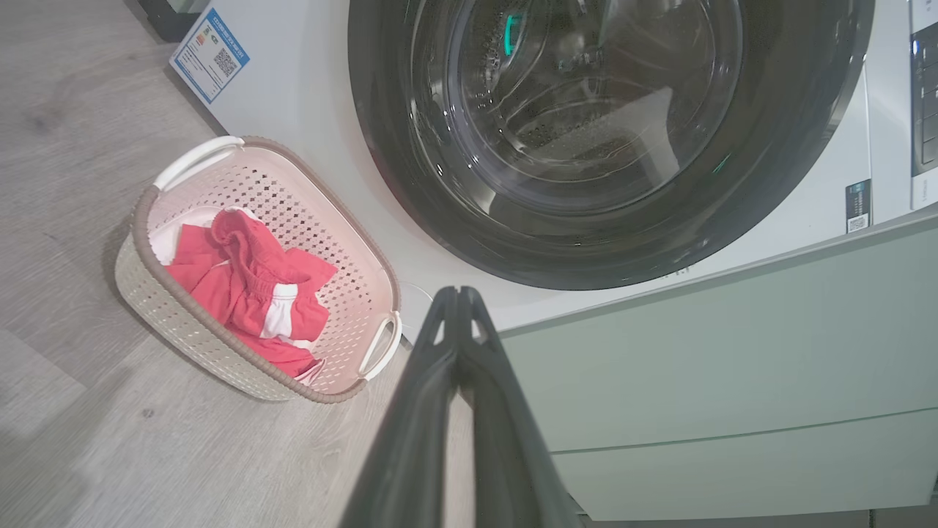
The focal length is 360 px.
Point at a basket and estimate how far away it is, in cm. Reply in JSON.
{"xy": [236, 171], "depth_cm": 43.5}
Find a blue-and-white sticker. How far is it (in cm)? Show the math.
Pixel: (213, 57)
Opposite edges: (189, 36), (233, 76)
Span in the image = √((233 − 189)² + (76 − 36)²) = 59 px
Physical span ≈ 7.5 cm
Distance from the camera = focal length × physical span ÷ span in the image = 360 × 7.5 ÷ 59 = 45.8 cm
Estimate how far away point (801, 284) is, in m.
0.48
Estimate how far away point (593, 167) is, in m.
0.47
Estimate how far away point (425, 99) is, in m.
0.42
